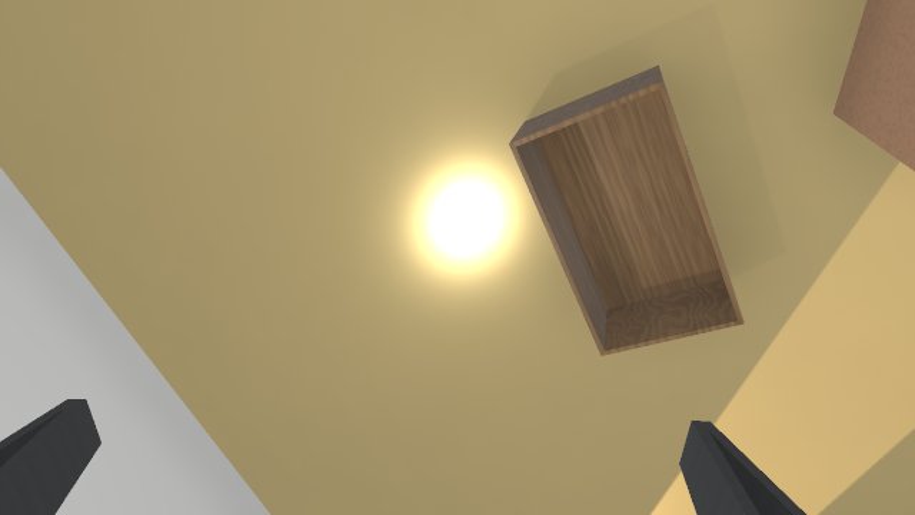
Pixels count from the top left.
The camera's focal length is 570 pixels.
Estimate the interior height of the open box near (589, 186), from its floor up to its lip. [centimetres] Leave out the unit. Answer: 3.4
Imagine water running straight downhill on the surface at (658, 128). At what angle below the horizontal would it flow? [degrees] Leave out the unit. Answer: 0
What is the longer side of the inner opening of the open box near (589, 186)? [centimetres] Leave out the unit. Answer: 9.3
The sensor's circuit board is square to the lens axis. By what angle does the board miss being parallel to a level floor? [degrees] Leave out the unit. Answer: 30
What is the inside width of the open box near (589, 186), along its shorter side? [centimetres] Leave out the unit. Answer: 5.2
